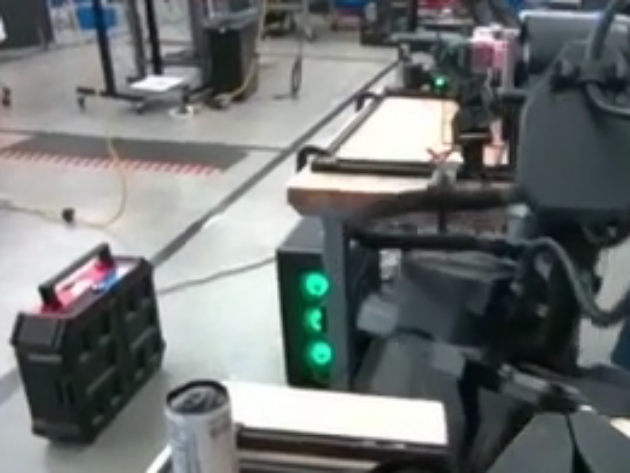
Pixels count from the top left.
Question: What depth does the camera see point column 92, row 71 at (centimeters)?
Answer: Looks like 637.9cm.

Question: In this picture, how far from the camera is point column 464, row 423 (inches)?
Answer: Estimated at 15.5in.

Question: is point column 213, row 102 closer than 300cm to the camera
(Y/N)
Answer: N.

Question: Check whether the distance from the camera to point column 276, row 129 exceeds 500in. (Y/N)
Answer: N.

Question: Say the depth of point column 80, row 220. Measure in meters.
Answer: 4.084m.

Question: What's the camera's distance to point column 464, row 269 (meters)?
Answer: Around 0.359m.

